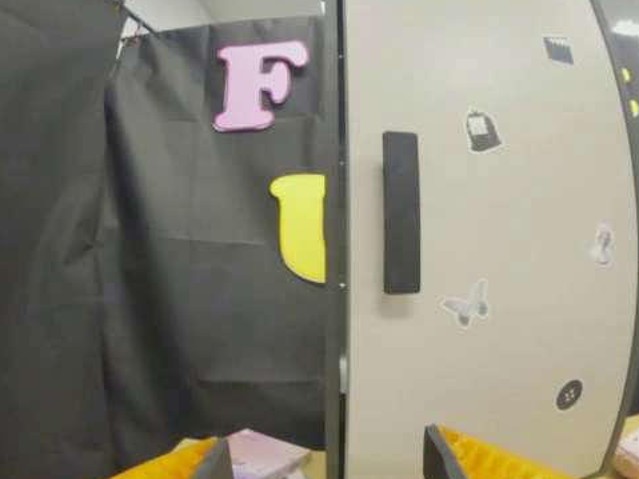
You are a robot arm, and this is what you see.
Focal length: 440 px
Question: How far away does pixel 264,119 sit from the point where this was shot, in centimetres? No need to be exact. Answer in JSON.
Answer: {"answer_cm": 122}

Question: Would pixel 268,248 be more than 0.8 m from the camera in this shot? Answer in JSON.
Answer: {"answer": true}

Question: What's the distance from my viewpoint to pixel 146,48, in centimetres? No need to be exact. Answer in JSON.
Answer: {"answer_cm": 125}

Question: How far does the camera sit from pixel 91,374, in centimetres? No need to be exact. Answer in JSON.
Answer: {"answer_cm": 100}

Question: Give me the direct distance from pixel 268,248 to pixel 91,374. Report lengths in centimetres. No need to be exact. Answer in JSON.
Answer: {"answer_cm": 64}

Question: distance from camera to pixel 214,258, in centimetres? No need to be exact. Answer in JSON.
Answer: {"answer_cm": 111}

